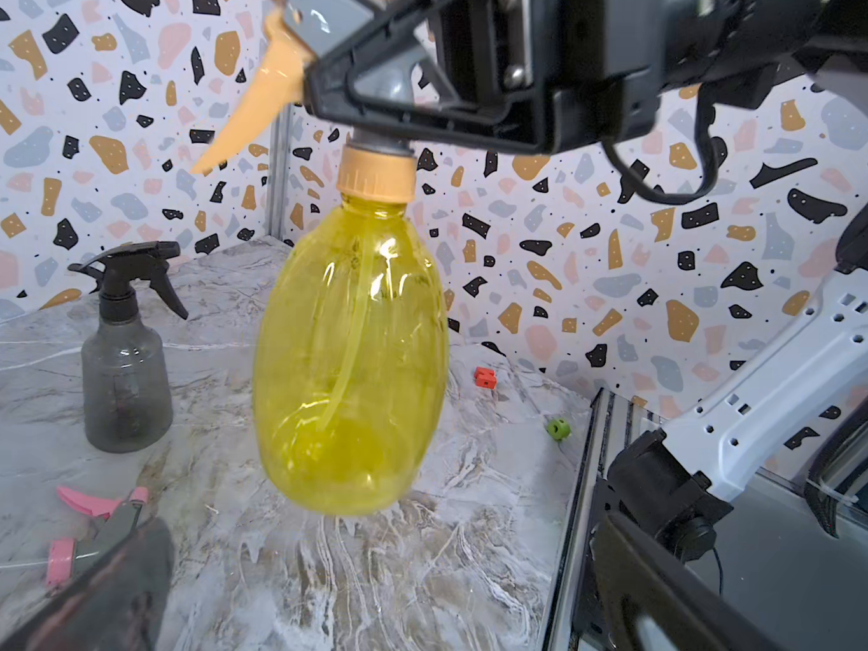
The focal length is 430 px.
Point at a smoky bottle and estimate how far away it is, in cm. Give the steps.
Location: (126, 361)
Edges: (124, 245), (143, 448)
Size in pixels = √((143 - 124)² + (448 - 245)²) = 204 px
Physical size ≈ 19.6 cm
Distance from the camera = focal length × physical size / size in pixels = 430 × 19.6 / 204 = 41.3 cm
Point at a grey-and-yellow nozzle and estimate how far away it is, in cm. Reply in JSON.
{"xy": [310, 24], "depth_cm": 13.1}
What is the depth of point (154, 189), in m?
0.686
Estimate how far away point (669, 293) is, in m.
0.620
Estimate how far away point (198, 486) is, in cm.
42.8
